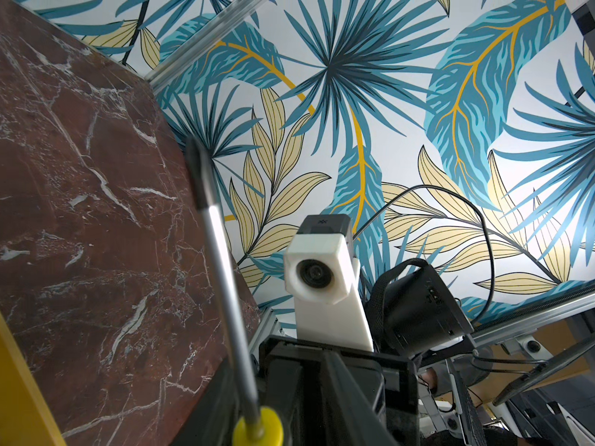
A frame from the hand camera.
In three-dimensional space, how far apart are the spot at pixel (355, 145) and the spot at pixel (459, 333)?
Best guess: 21.9 inches.
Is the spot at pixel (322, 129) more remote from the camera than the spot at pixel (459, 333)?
yes
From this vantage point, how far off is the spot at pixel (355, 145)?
It's 26.8 inches away.
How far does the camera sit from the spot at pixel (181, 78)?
I'd estimate 28.8 inches.
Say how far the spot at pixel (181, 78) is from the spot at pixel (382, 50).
Around 22.5 inches, point to point.
